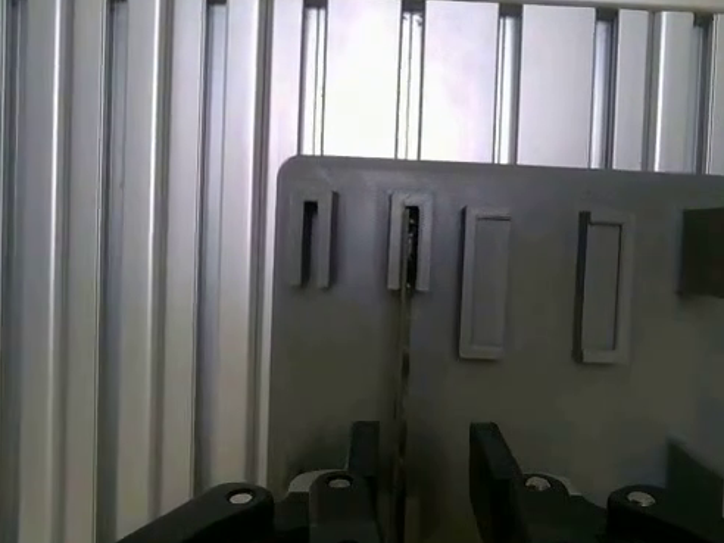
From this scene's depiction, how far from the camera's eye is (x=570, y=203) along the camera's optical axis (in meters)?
0.226

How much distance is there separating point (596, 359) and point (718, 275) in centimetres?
5.2

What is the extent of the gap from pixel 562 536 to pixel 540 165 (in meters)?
0.172

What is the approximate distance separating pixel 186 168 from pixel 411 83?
0.321ft

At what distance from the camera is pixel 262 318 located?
9.33 inches

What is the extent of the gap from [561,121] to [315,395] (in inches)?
5.84

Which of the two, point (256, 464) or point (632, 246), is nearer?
point (632, 246)

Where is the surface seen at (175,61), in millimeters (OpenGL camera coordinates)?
(-75, 85, -235)

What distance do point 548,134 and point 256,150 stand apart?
11.8 centimetres

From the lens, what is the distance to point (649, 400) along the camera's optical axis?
0.228 metres

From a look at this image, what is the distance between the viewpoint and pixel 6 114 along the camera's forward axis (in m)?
0.237

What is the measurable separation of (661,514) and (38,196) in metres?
0.241

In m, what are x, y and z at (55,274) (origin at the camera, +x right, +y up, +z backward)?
(-0.125, -0.001, -0.238)

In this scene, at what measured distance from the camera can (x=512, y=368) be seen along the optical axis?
0.229 meters

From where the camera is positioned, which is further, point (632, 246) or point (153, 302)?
point (153, 302)

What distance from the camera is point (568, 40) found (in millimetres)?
231

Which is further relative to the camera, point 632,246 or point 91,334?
point 91,334

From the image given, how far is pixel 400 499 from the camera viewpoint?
0.744 ft

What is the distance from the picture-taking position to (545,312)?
0.227m

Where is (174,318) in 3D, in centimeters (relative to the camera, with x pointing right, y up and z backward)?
(-7.6, -1.9, -23.8)

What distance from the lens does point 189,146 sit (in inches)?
9.29
